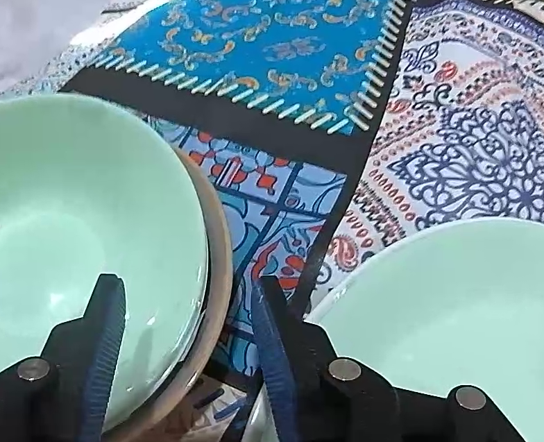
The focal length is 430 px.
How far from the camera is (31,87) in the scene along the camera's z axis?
29.6cm

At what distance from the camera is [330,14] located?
28.1 centimetres

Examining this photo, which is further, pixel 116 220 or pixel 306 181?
pixel 306 181

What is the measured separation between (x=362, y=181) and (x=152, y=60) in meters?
0.160

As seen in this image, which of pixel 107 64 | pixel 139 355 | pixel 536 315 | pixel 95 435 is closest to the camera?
pixel 95 435

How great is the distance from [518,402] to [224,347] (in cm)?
12.7

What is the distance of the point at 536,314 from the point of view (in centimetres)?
15.0

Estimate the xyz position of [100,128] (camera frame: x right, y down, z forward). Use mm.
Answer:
(-65, -35, 151)

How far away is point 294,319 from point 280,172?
0.411 ft

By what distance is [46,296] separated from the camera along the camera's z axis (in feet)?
0.485

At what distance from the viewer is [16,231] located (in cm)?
15.6

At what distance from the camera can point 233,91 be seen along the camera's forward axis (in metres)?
0.247

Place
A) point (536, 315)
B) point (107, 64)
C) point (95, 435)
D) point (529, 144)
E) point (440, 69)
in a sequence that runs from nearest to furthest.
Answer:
1. point (95, 435)
2. point (536, 315)
3. point (529, 144)
4. point (440, 69)
5. point (107, 64)

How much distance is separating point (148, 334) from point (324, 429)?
76 millimetres

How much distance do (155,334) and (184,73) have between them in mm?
184

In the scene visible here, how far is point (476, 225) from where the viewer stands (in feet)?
0.517

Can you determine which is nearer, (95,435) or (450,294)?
(95,435)

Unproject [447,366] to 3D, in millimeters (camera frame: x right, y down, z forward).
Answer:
(69, 55, 148)

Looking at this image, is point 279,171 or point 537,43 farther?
point 537,43

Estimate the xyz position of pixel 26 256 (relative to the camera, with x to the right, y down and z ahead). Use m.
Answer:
(-0.099, 0.016, 0.154)

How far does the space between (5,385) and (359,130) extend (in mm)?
208

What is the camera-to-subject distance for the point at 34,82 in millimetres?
307

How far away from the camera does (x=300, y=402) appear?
76mm
